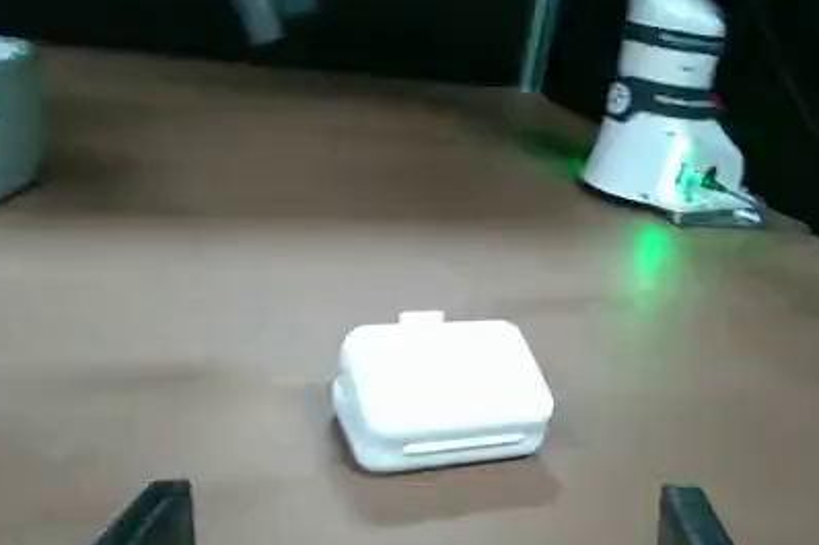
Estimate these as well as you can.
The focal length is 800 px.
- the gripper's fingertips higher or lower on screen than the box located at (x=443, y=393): lower
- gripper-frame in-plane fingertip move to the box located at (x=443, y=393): left by 1.1 cm, then down by 6.4 cm
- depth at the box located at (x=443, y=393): 41.4 cm
